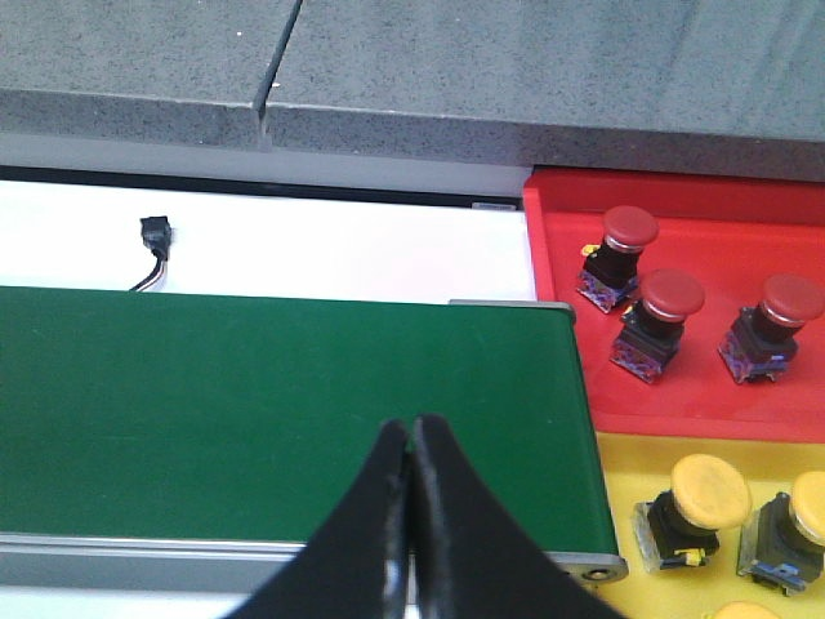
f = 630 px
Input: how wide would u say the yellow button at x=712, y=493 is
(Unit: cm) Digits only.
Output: 4
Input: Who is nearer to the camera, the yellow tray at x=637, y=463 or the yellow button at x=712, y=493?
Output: yellow button
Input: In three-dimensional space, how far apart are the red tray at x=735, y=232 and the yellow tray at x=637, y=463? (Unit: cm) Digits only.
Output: 26
